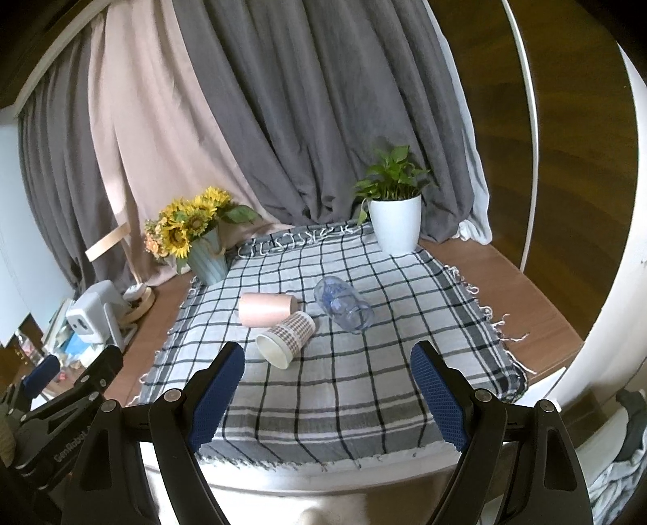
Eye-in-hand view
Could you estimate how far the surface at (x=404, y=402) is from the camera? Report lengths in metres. ~0.306 metres
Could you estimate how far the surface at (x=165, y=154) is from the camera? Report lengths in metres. ~0.585 metres
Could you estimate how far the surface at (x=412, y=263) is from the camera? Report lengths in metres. ~0.584 metres
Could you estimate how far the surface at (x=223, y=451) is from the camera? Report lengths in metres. ~0.336 metres
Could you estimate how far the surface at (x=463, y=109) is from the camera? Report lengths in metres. ~0.469 metres
